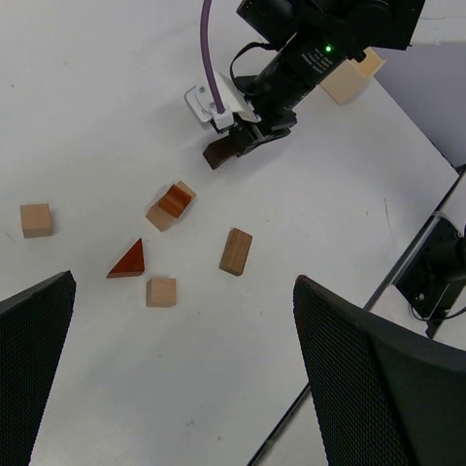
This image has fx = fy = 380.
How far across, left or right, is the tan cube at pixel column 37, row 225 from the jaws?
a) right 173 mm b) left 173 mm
b) left 173 mm

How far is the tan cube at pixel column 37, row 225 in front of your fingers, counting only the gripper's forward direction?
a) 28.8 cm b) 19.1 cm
b) 19.1 cm

